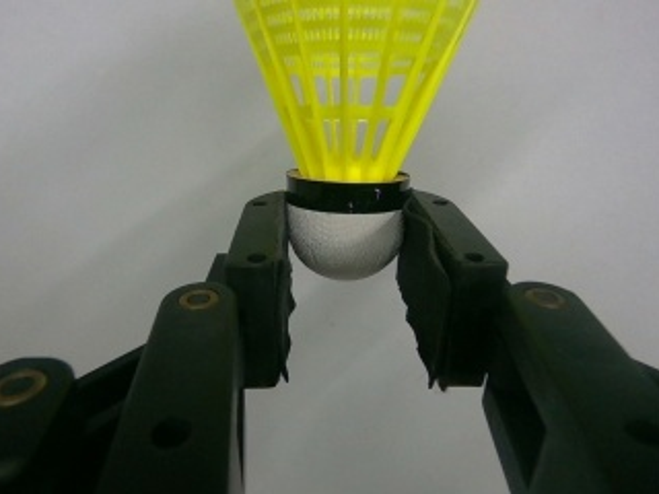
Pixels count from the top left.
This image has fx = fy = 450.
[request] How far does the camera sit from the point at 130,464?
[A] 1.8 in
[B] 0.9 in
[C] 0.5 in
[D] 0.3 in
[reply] A
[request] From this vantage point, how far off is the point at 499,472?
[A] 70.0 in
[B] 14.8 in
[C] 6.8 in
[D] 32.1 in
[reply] C
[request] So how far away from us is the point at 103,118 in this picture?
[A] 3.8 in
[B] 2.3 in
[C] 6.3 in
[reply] C
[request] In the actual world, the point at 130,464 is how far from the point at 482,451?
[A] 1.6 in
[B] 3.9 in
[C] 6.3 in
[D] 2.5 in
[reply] C
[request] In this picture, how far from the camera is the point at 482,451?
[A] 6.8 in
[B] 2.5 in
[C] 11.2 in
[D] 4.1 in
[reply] A
